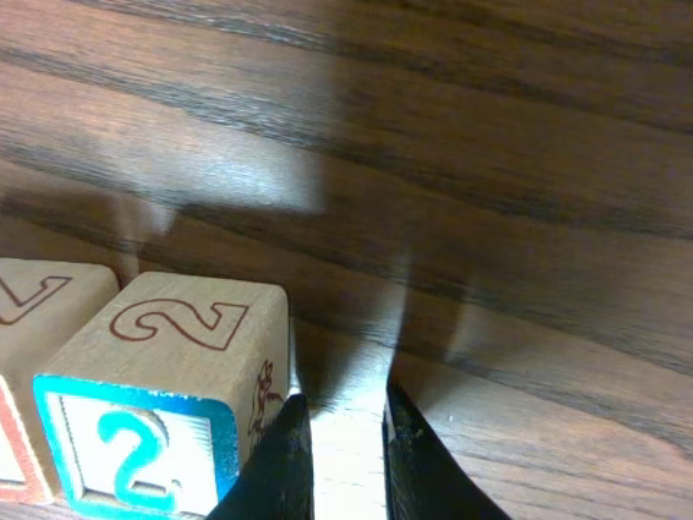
Question: How far does the point at (104,279) sit from the point at (348,408)? Measure in centimeters.
Answer: ~5.4cm

Question: How far does the camera sit from the point at (104,279)? Measure in centimeters.
Answer: ~8.6cm

Question: From where this photo was taken, how far away is the point at (651,363)? Measure in centimeters.
Answer: ~8.5cm

Question: In this picture, how far from the camera is the point at (57,468)? Measure in centimeters.
Answer: ~7.1cm

Question: Determine whether the point at (461,460) is positioned at a distance of less than 6cm from the camera. Reply YES or NO.
Answer: NO

Question: If you measured from the camera, would the point at (348,408) or the point at (143,61) be closer?
Answer: the point at (143,61)

Question: Work out how far the point at (423,279) is from the point at (143,61). Measure in centimeters.
Answer: ~5.7cm

Question: How far is the point at (423,279) from where the picture was taken? Measure in centimeters.
Answer: ~8.2cm

